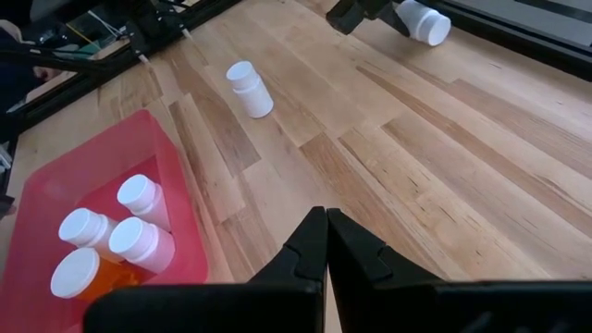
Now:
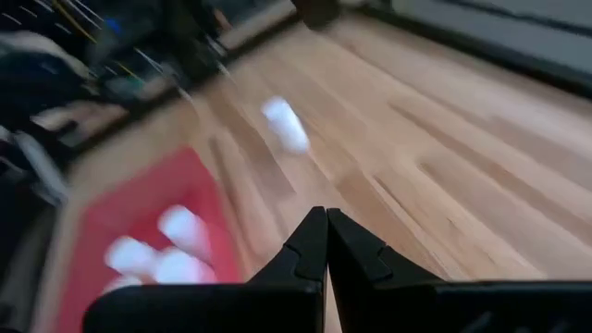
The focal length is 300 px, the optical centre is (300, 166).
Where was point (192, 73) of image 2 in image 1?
[151, 36]
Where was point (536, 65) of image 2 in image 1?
[499, 27]
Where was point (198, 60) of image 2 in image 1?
[157, 22]
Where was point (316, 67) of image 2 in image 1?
[283, 30]
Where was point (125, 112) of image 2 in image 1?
[78, 79]
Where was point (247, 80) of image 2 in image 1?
[211, 45]
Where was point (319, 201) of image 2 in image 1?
[284, 166]
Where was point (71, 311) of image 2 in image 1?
[18, 285]
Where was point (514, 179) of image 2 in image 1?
[474, 139]
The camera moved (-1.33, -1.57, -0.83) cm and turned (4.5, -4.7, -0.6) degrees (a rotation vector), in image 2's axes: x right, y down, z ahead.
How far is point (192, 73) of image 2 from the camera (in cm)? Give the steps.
In image 1: (151, 36)
Lens distortion: small
Without the rotation = (151, 36) rotated by (-4.5, 4.7, 0.6) degrees = (186, 66)
Shift in y = 66 − 73 = -7 px, too small to triangulate
Depth ≈ 69.2 cm
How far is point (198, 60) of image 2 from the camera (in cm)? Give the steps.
In image 1: (157, 22)
Lens distortion: small
Without the rotation = (157, 22) rotated by (-4.5, 4.7, 0.6) degrees = (192, 53)
Shift in y = 53 − 60 = -7 px, too small to triangulate
Depth ≈ 68.4 cm
